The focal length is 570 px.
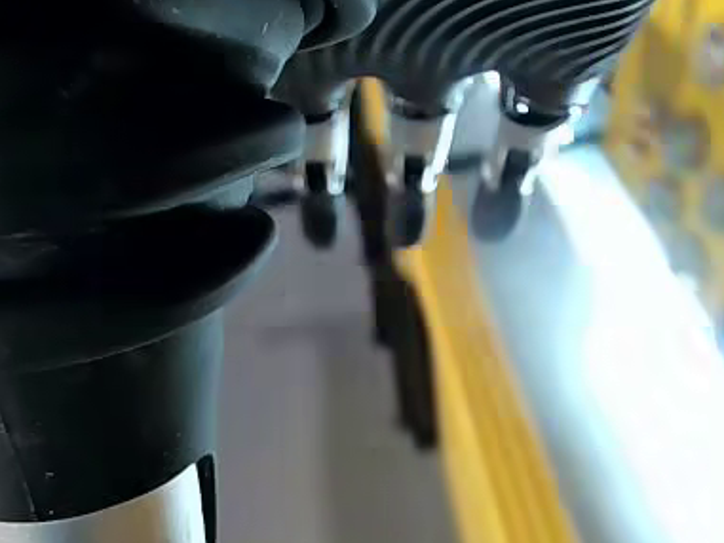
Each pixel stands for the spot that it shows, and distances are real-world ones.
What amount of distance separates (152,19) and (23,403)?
4.4cm

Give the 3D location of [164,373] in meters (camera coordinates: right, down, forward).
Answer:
(-0.025, 0.013, 0.070)

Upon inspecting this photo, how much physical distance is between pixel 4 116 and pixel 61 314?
0.019m

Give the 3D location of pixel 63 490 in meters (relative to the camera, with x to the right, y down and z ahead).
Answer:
(-0.039, 0.029, 0.071)

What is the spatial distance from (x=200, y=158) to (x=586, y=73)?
10.8 centimetres

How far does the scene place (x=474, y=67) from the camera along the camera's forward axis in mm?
124

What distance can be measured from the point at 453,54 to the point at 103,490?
99 mm

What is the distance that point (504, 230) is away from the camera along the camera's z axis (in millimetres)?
202

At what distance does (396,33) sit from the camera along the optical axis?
107 mm

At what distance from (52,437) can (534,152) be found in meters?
0.152

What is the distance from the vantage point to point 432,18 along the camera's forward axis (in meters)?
0.105

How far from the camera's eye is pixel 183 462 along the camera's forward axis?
0.080 m

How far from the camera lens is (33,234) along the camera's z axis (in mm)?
53

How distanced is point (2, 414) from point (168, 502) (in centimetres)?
2.8

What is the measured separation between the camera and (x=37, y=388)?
0.206 ft

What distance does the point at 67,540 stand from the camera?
75 millimetres

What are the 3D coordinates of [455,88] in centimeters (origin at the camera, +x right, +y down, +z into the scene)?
(2.1, -4.2, 13.8)

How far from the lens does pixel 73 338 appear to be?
2.27 inches
